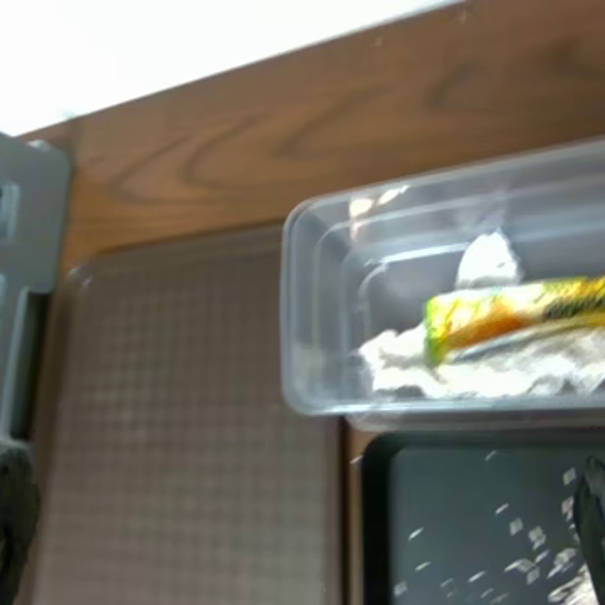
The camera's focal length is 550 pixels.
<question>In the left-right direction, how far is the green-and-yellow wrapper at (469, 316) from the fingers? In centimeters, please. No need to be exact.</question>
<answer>11 cm right</answer>
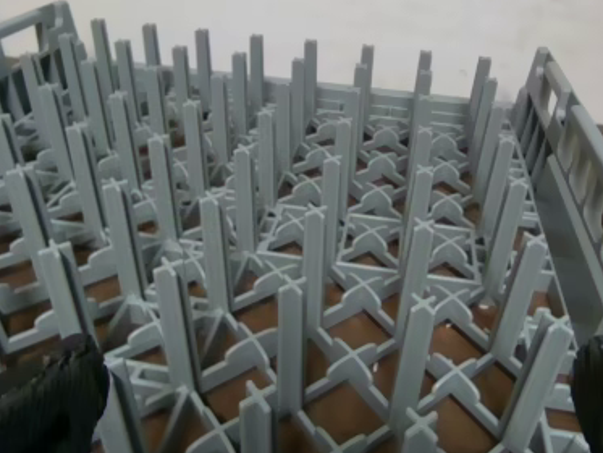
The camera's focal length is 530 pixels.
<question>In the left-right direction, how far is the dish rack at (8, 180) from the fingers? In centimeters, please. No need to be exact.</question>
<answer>17 cm left</answer>
